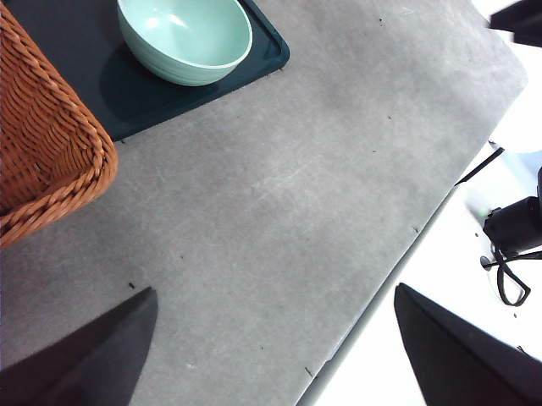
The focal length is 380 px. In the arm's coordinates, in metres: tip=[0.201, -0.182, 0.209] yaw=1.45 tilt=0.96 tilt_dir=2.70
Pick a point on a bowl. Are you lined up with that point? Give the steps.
Bowl: pixel (190, 42)
Where the gripper would land, going straight down: (170, 371)
Error right in the image ≈ -0.026 m (measured in the arm's xy plane; from this camera angle, the point appears right of the landing spot)
Error up in the image ≈ 0.307 m
Image right, in the arm's axes = (cos(yaw), sin(yaw)) = (cos(1.45), sin(1.45)) = (0.121, 0.993)
Image up, in the arm's axes = (-sin(yaw), cos(yaw)) = (-0.993, 0.121)
Move = error right * image right + error up * image up = -0.026 * (0.121, 0.993) + 0.307 * (-0.993, 0.121) = (-0.308, 0.011) m
Target = tip + move = (0.201, -0.182) + (-0.308, 0.011) = (-0.107, -0.171) m
Length of the move = sqrt((-0.308)^2 + 0.011^2) = 0.308 m
Lined up (within 0.02 m)? 0.308 >= 0.02, so no
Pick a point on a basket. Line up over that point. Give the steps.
Basket: pixel (57, 151)
Where the gripper would land, going straight down: (170, 371)
Error right in the image ≈ -0.103 m
Error up in the image ≈ 0.130 m
Image right, in the arm's axes = (cos(yaw), sin(yaw)) = (cos(1.45), sin(1.45)) = (0.121, 0.993)
Image up, in the arm's axes = (-sin(yaw), cos(yaw)) = (-0.993, 0.121)
Move = error right * image right + error up * image up = -0.103 * (0.121, 0.993) + 0.130 * (-0.993, 0.121) = (-0.142, -0.087) m
Target = tip + move = (0.201, -0.182) + (-0.142, -0.087) = (0.059, -0.269) m
Length of the move = sqrt((-0.142)^2 + (-0.087)^2) = 0.167 m
Lined up before moving (within 0.02 m)? 0.167 >= 0.02, so no
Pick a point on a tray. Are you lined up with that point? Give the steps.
Tray: pixel (127, 97)
Where the gripper would land, going straight down: (170, 371)
Error right in the image ≈ -0.071 m
Error up in the image ≈ 0.218 m
Image right, in the arm's axes = (cos(yaw), sin(yaw)) = (cos(1.45), sin(1.45)) = (0.121, 0.993)
Image up, in the arm's axes = (-sin(yaw), cos(yaw)) = (-0.993, 0.121)
Move = error right * image right + error up * image up = -0.071 * (0.121, 0.993) + 0.218 * (-0.993, 0.121) = (-0.225, -0.044) m
Target = tip + move = (0.201, -0.182) + (-0.225, -0.044) = (-0.024, -0.226) m
Length of the move = sqrt((-0.225)^2 + (-0.044)^2) = 0.229 m
Lined up (within 0.02 m)? 0.229 >= 0.02, so no
